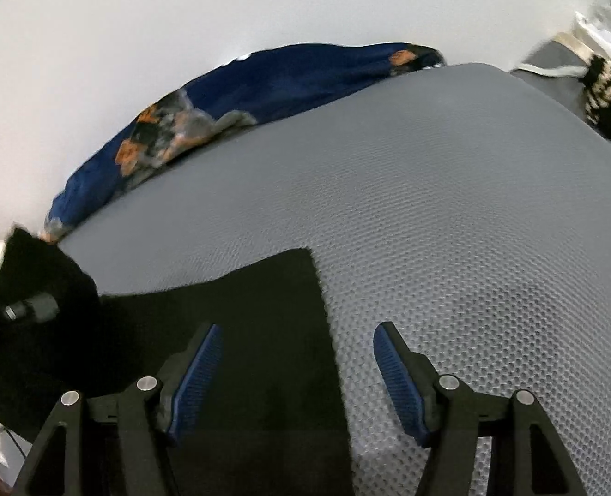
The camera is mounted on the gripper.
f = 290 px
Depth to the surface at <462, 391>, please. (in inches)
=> 3 in
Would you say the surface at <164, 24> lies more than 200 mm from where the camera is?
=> yes
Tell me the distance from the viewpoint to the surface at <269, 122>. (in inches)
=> 18 in
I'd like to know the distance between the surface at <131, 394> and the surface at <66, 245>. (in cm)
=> 69 cm
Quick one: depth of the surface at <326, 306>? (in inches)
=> 8 in
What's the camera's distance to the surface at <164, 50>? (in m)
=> 0.40 m
